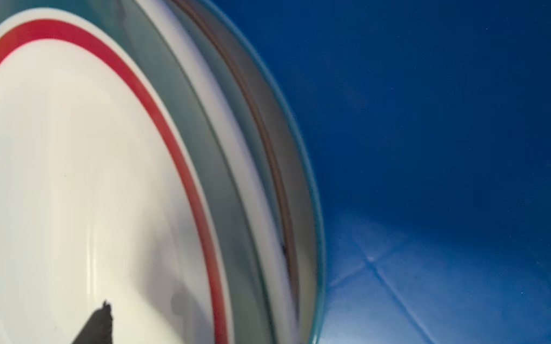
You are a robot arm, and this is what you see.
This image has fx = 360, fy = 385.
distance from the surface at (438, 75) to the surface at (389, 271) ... 58mm
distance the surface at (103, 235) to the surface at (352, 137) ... 87mm
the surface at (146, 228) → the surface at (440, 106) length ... 92mm
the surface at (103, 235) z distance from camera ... 116mm
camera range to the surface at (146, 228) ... 108mm
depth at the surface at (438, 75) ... 116mm
